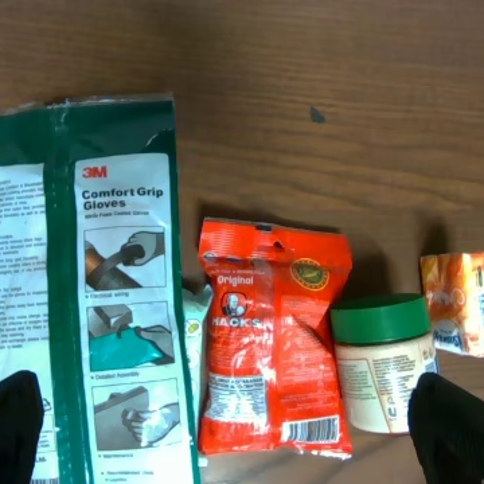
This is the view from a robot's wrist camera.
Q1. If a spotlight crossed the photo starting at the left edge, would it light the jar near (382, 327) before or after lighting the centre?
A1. after

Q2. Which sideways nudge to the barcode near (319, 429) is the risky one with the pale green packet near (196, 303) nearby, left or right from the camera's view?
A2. left

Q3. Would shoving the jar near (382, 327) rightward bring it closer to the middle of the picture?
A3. no

